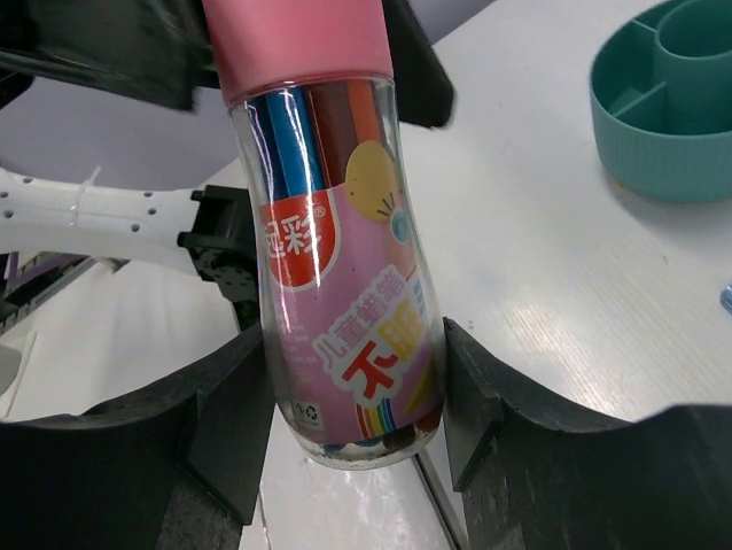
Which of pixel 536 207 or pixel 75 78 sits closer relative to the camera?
pixel 75 78

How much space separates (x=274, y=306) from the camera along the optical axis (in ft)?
0.377

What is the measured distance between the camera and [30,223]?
1.215ft

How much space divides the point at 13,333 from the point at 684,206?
3.177 ft

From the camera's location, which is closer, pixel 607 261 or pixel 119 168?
pixel 607 261

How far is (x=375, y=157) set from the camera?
10.6cm

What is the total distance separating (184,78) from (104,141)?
0.642 meters

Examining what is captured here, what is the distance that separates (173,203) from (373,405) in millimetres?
337

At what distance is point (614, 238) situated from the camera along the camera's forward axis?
37.0 cm

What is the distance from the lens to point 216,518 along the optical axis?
0.090 meters

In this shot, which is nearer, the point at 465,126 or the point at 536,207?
the point at 536,207

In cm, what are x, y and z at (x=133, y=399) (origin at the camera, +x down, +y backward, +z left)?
(2.3, -8.3, 4.3)

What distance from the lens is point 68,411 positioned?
1.958 ft

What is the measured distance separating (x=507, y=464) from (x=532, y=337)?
1.039 feet

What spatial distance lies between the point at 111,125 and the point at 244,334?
0.612m

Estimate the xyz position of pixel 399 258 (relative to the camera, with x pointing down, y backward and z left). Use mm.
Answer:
(-4, -111, -8)

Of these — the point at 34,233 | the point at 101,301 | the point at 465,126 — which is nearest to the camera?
the point at 34,233

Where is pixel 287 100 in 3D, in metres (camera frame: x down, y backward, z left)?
(-0.038, -0.098, 0.017)

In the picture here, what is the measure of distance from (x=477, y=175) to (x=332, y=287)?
401mm

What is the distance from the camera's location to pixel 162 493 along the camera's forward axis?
6.8 cm

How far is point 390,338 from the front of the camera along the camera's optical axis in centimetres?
10.9

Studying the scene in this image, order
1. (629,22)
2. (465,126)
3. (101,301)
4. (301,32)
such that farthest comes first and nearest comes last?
(101,301)
(465,126)
(629,22)
(301,32)

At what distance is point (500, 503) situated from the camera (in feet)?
0.238
